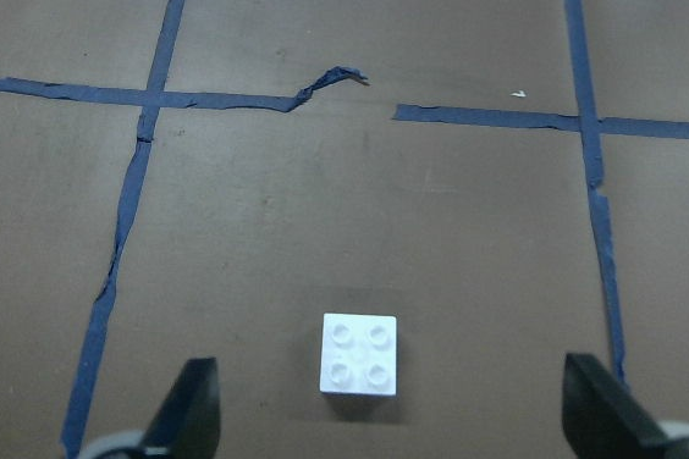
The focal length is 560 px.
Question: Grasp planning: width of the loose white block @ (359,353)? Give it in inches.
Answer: roughly 1.3 in

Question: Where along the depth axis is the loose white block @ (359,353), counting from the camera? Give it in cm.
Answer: roughly 23.8 cm

